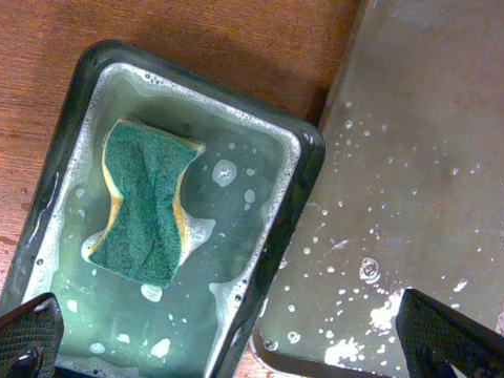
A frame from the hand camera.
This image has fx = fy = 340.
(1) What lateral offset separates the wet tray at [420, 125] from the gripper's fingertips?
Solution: 17.1 cm right.
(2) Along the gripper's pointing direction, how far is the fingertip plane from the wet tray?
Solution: 23.7 cm.
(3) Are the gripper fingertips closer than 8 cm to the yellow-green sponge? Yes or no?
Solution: No.
